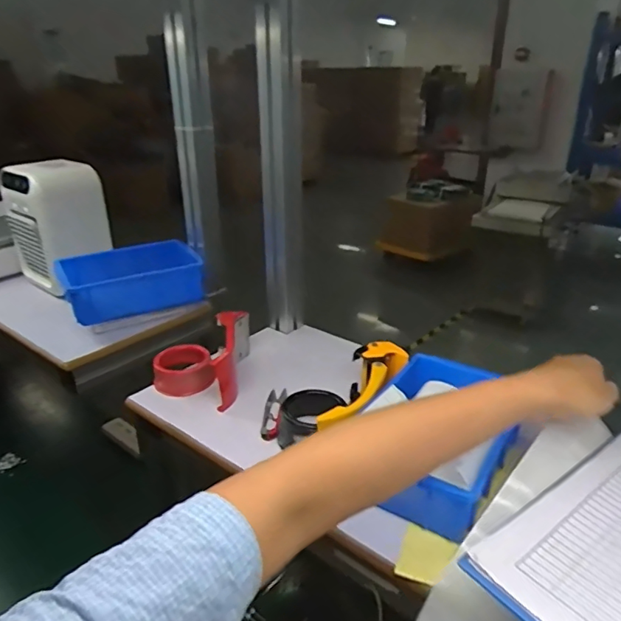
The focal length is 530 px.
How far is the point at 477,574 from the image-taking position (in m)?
0.350

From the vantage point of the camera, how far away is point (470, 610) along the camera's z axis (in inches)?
15.78

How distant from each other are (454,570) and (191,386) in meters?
0.374

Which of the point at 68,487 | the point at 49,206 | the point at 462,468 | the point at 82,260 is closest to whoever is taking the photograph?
the point at 462,468

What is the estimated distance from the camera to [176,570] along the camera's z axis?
11.50 inches

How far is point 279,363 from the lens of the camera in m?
0.696

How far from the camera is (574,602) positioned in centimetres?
32.9

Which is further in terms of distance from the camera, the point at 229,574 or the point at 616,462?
the point at 616,462

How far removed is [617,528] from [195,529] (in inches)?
11.78

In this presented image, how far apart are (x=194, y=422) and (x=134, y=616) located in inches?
13.71

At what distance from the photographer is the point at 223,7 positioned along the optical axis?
80.1 centimetres

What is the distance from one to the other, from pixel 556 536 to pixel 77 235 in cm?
89.4

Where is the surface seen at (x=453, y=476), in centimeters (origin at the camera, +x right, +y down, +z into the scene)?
(12.1, 14.1, 44.8)

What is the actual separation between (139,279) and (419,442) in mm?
500

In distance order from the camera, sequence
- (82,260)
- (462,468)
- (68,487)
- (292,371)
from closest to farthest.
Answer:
1. (462,468)
2. (292,371)
3. (82,260)
4. (68,487)

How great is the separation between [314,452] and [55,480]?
1039 millimetres

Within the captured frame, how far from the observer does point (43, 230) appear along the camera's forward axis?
906mm

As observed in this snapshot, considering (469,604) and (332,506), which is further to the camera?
(469,604)

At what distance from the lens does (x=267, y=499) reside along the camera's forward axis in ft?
1.140

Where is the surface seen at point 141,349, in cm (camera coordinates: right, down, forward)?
(-24.9, 5.7, 77.9)

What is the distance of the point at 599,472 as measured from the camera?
431 mm

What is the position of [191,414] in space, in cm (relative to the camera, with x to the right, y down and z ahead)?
(-14.2, 12.4, 62.8)

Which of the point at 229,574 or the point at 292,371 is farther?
the point at 292,371
